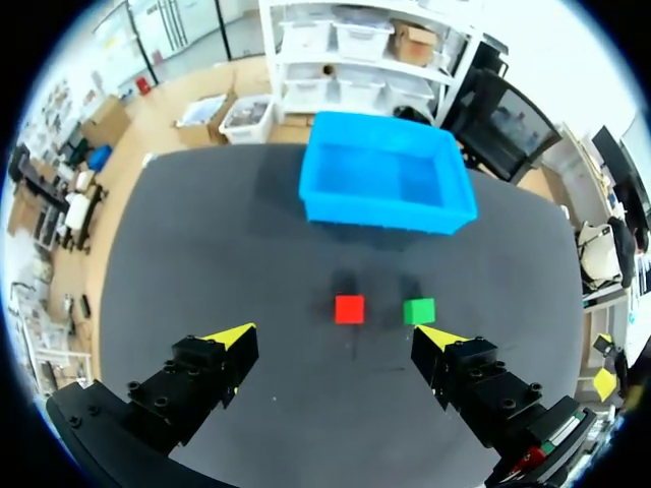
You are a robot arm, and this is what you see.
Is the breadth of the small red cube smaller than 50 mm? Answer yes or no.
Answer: yes
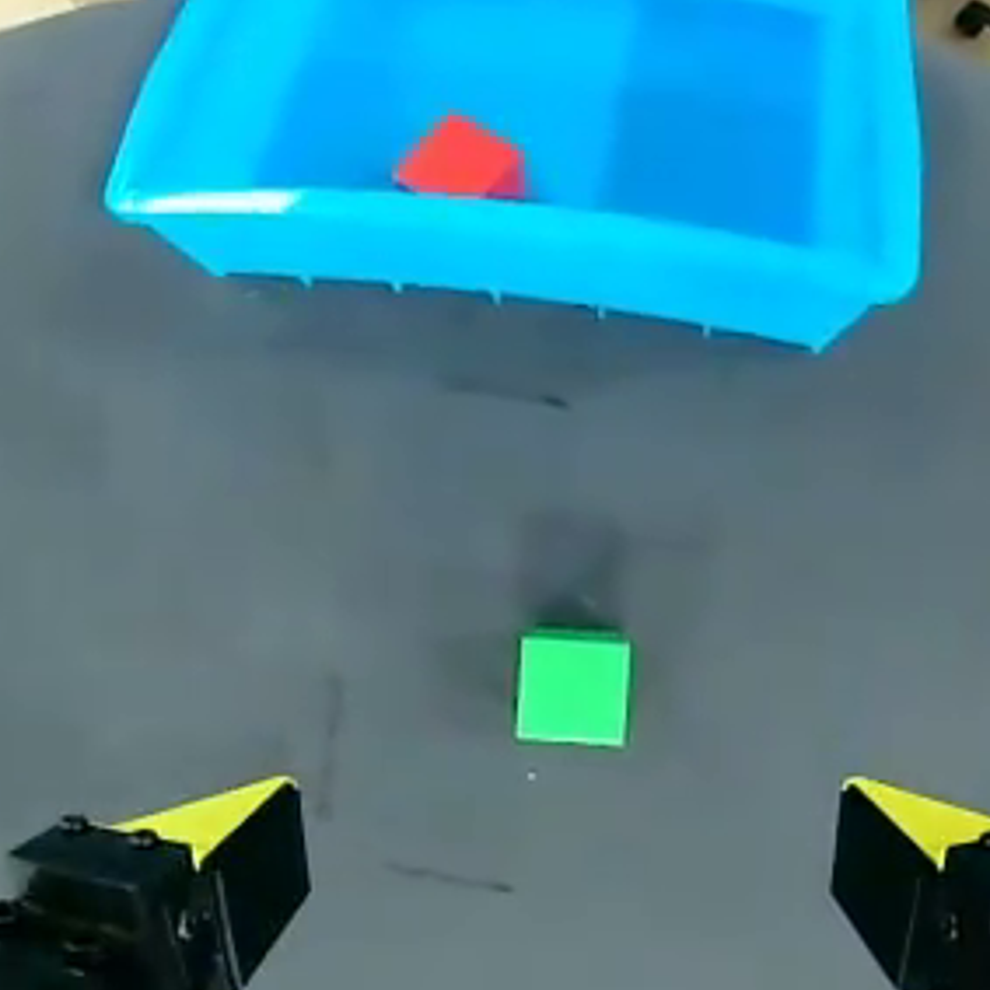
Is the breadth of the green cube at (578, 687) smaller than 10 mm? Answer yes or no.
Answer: no
